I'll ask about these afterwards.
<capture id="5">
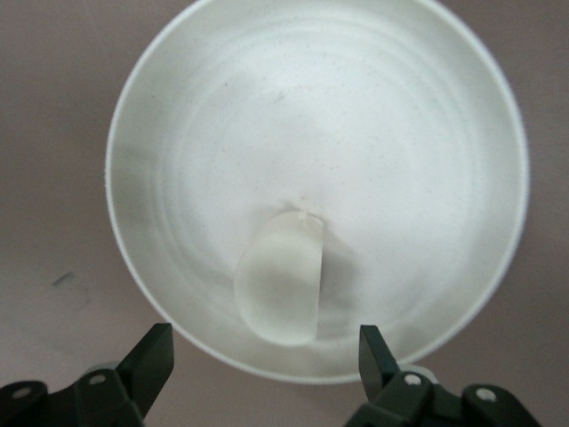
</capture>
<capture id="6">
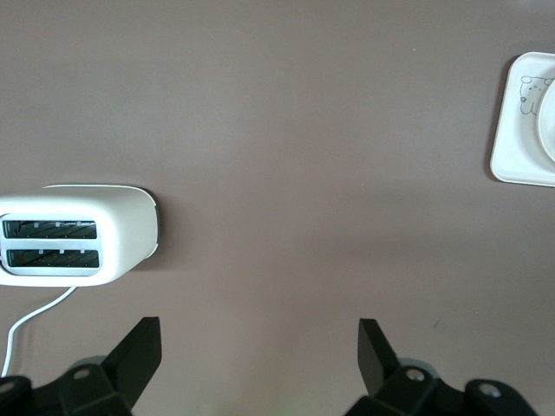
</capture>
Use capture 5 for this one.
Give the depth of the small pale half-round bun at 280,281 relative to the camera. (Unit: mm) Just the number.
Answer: 161
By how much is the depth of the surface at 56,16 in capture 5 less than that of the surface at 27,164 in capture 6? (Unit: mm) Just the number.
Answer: 420
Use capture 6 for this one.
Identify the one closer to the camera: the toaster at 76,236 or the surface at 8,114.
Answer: toaster at 76,236
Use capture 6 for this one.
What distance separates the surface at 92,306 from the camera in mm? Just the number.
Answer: 642
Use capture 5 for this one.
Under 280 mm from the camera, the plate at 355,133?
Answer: yes
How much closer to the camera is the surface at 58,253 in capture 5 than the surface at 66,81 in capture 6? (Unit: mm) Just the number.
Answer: 361
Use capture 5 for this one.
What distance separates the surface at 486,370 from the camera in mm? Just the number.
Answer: 192
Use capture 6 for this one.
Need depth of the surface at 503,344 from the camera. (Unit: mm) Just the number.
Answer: 662
